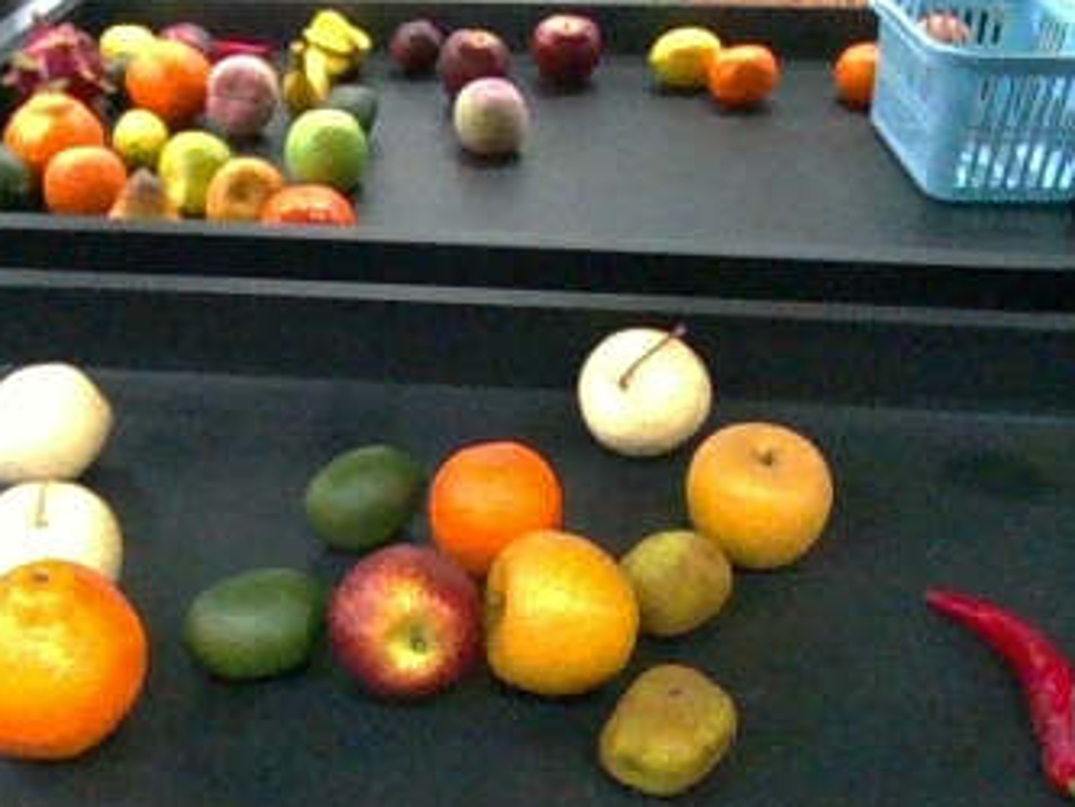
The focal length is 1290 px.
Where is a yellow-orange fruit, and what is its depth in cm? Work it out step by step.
Position in the image: (563, 614)
Edge pixels: (561, 531), (561, 695)
Span in the image = 695 - 531 = 164 px
Real span ≈ 8.8 cm
Depth = focal length × real span / span in the image = 1290 × 8.8 / 164 = 69.2 cm
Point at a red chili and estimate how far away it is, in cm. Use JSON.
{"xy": [1044, 679], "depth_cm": 66.8}
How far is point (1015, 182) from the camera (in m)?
1.226
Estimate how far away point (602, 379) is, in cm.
87.8
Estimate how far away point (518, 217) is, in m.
1.211
